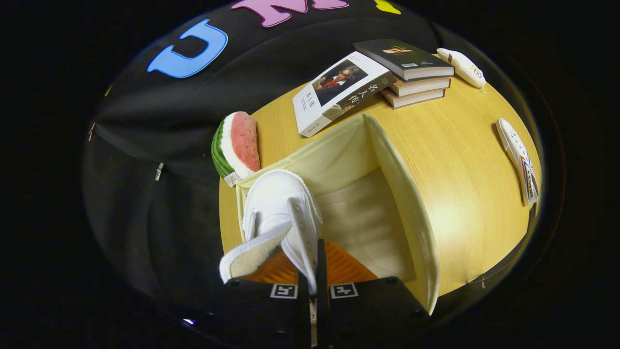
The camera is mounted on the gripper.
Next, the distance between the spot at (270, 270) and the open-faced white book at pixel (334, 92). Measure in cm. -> approximately 37.2 cm
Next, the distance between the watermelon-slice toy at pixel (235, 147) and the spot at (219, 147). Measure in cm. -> approximately 4.9 cm
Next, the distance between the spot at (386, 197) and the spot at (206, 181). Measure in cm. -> approximately 95.7 cm
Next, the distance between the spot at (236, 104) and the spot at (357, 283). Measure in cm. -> approximately 78.3 cm
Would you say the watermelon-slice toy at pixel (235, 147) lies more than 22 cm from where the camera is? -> yes
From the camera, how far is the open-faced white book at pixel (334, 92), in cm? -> approximately 30.3 cm
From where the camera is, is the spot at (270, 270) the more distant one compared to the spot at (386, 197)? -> no
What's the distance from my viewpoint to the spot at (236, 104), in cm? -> approximately 57.9 cm
